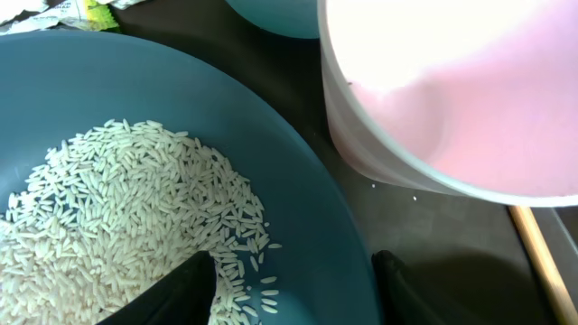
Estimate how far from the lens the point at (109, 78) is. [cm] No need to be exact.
Somewhere near 11cm.

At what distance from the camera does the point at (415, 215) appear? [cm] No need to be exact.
Maybe 13cm.

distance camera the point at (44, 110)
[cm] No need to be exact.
It's roughly 12cm from the lens.

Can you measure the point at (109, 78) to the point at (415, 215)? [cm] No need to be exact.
Around 14cm, point to point.

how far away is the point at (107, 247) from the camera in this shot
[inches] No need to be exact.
5in.

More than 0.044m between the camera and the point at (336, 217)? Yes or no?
Yes

